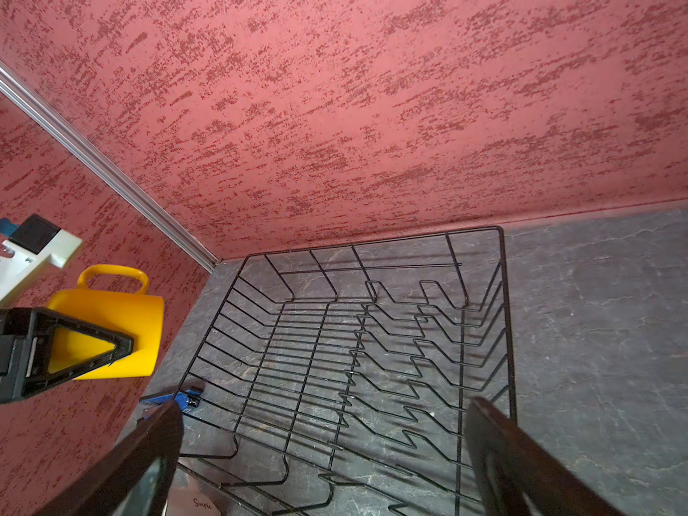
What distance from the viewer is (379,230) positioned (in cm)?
60.9

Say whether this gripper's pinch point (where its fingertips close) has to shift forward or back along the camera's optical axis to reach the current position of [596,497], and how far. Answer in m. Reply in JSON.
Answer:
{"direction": "back", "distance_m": 0.034}

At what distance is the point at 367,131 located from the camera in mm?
440

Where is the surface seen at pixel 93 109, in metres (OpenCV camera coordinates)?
(-0.507, -0.283, 0.539)

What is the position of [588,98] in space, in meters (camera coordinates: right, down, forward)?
(0.277, -0.171, 0.351)

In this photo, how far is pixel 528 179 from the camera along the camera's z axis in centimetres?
44.7

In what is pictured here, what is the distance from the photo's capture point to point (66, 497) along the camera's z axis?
0.058 metres

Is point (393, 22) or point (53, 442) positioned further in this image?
point (53, 442)

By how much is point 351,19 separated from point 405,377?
434mm

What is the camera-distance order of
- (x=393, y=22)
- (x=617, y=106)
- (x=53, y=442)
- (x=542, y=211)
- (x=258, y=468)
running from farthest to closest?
(x=53, y=442) → (x=542, y=211) → (x=258, y=468) → (x=617, y=106) → (x=393, y=22)

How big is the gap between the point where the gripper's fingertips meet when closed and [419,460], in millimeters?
332

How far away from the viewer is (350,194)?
549mm

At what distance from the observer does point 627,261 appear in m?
0.390

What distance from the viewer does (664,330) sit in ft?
1.103

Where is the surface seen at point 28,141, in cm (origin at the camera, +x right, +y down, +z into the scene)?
(-66.8, -23.0, 55.1)

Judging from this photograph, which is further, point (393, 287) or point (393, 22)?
point (393, 287)

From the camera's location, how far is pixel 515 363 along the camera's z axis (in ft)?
1.231

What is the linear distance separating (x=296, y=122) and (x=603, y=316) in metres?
0.470

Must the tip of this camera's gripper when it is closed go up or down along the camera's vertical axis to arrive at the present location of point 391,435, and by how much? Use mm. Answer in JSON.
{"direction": "down", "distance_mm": 165}

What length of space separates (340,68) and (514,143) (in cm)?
25.2

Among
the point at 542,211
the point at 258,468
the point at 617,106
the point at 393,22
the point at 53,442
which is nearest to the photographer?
the point at 393,22

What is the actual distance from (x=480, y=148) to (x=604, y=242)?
0.198 m

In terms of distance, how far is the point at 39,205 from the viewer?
561 mm

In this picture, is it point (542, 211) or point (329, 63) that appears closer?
point (329, 63)

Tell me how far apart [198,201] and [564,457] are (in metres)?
0.759

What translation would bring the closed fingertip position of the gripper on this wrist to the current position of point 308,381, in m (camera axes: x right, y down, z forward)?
(-0.053, 0.143, 0.389)

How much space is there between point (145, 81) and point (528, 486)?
0.635m
